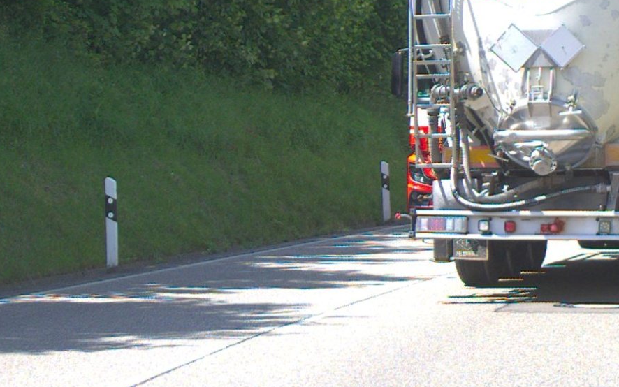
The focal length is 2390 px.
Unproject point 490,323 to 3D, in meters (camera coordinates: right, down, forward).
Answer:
(1.43, 1.02, 19.06)

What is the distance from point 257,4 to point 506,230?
22.0 m

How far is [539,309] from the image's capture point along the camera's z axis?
20469mm

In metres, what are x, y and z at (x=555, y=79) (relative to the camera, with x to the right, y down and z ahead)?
(2.08, -0.96, 20.27)

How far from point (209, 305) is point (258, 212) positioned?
13748 millimetres

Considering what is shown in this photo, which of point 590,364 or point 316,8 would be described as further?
point 316,8

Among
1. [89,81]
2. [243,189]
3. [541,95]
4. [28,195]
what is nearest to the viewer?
[541,95]

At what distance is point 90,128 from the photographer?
32225 mm

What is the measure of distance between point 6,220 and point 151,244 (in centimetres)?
369

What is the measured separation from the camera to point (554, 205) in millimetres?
20449

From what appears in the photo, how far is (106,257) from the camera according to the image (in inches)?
1106

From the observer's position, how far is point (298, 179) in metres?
39.2

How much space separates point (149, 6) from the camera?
3819 centimetres

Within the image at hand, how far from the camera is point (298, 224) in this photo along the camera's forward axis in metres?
36.4

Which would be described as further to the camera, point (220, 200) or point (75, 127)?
point (220, 200)

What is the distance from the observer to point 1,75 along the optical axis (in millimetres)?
31078

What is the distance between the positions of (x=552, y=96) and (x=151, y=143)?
47.4 ft

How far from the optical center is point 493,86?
20.6 metres

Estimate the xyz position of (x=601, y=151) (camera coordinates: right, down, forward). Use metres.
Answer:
(2.51, -0.36, 20.63)

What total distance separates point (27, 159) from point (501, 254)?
326 inches

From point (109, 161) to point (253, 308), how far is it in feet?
36.9

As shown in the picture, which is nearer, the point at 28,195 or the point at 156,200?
the point at 28,195

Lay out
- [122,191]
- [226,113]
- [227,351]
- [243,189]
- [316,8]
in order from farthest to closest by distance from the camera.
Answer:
[316,8]
[226,113]
[243,189]
[122,191]
[227,351]
